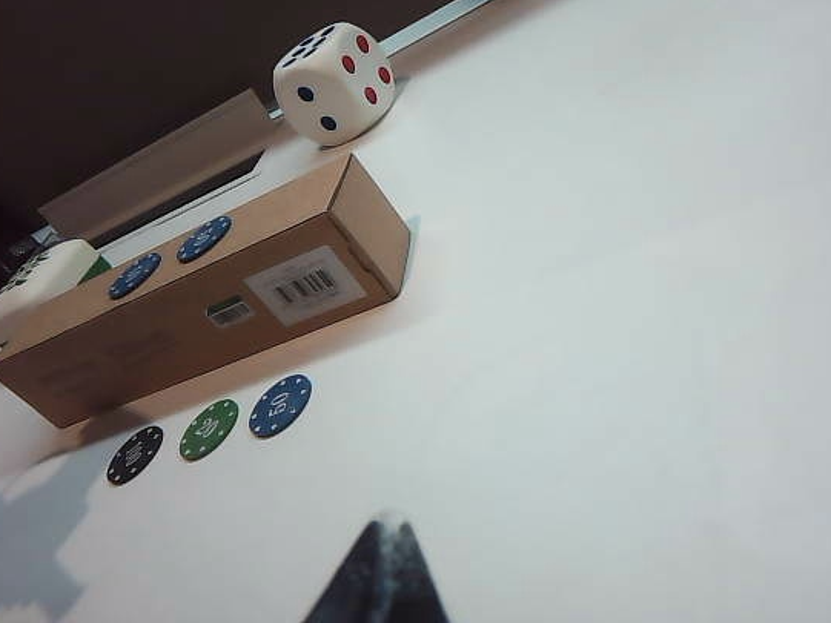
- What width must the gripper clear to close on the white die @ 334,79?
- 10.8 centimeters
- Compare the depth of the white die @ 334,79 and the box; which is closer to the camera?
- the box
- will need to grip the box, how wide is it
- 8.9 centimeters
